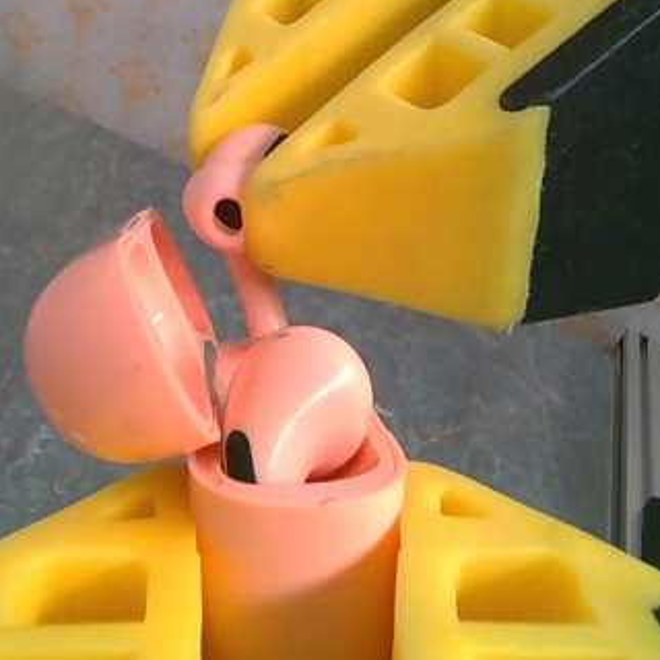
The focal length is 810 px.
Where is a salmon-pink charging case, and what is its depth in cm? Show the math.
Position in the image: (118, 335)
Endpoints: (76, 258), (170, 456)
Apparent size = √((170 - 76)² + (456 - 258)²) = 219 px
True size ≈ 2.0 cm
Distance = focal length · true size / apparent size = 810 · 2.0 / 219 = 7.4 cm
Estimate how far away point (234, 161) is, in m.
0.108
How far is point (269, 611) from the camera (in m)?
0.070
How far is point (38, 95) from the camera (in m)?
0.874
